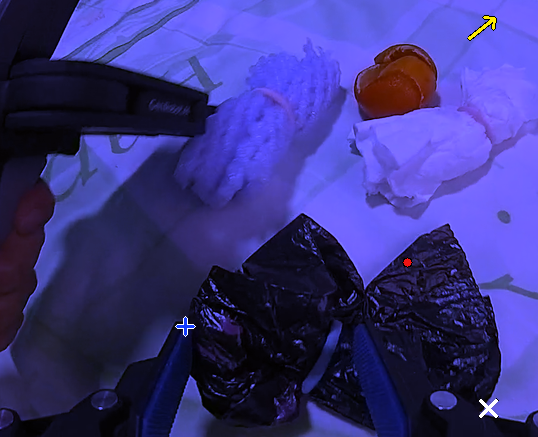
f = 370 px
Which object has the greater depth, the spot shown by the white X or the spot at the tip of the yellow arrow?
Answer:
The spot at the tip of the yellow arrow
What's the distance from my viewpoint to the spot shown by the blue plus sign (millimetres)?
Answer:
~112mm
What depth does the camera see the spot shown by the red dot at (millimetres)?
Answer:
~131mm
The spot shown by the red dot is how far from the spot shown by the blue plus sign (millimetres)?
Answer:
~84mm
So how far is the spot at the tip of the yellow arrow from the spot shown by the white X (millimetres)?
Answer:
~315mm
